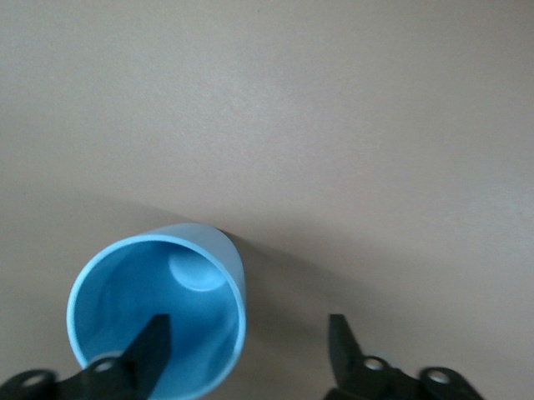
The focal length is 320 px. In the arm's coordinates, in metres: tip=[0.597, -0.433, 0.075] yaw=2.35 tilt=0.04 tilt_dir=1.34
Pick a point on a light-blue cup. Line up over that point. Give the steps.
Light-blue cup: pixel (180, 270)
Going straight down, the gripper lands at: (249, 325)
Error right in the picture ≈ -0.053 m
Error up in the picture ≈ 0.006 m
Picture right, in the arm's axes = (cos(yaw), sin(yaw)) = (cos(2.35), sin(2.35)) = (-0.703, 0.711)
Picture up, in the arm's axes = (-sin(yaw), cos(yaw)) = (-0.711, -0.703)
Move = error right * picture right + error up * picture up = -0.053 * (-0.703, 0.711) + 0.006 * (-0.711, -0.703) = (0.033, -0.042) m
Goal = tip + move = (0.597, -0.433) + (0.033, -0.042) = (0.630, -0.475) m
Distance to move = sqrt(0.033^2 + (-0.042)^2) = 0.053 m
Already lined up (within 0.02 m)? 0.053 >= 0.02, so no
